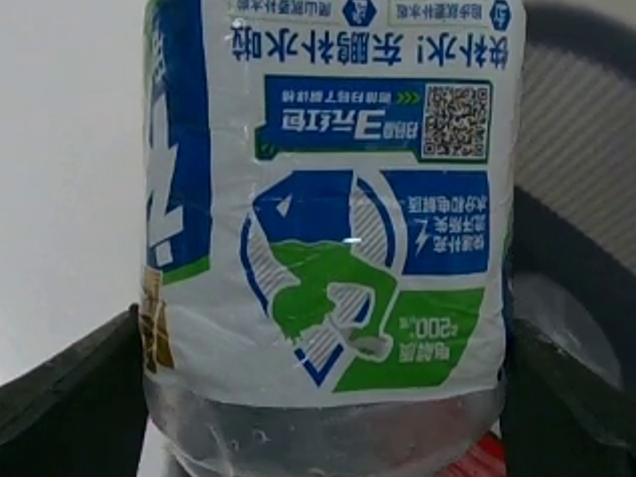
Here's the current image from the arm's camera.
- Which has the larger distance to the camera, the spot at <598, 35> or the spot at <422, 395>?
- The spot at <598, 35>.
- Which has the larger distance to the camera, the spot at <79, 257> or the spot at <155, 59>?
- The spot at <79, 257>.
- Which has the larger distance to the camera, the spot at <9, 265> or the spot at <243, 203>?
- The spot at <9, 265>.
